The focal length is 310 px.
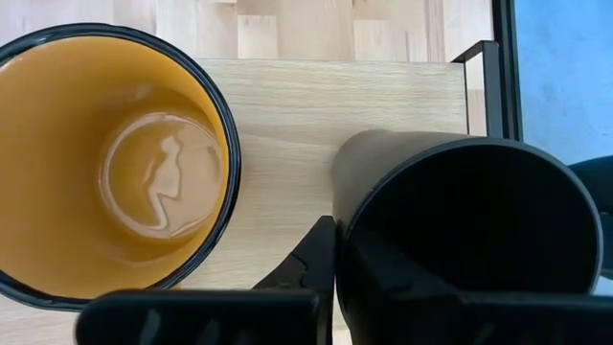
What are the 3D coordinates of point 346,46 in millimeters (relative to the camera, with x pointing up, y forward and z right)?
(161, 387, 46)

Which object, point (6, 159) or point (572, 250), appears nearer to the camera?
point (572, 250)

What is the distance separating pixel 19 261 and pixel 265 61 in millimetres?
177

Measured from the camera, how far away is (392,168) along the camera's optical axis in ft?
0.269

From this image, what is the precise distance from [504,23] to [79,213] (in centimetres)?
51.2

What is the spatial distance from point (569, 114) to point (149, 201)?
1609 mm

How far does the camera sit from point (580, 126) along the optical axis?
1268mm

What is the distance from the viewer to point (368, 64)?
235 millimetres

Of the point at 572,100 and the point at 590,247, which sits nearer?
the point at 590,247

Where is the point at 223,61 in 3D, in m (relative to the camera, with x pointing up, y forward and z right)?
(0.082, 0.223, -0.062)

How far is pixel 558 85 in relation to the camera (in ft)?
4.155

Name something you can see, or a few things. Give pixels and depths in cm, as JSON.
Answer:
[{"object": "black cup", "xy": [470, 230], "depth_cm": 13.1}, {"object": "amber mug", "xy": [105, 164], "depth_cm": 18.6}]

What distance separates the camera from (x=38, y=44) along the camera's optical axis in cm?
12.1

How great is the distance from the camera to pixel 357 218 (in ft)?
0.279

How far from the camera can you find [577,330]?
0.115 feet

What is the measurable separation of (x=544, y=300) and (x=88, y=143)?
203 millimetres

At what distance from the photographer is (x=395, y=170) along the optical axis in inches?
3.17
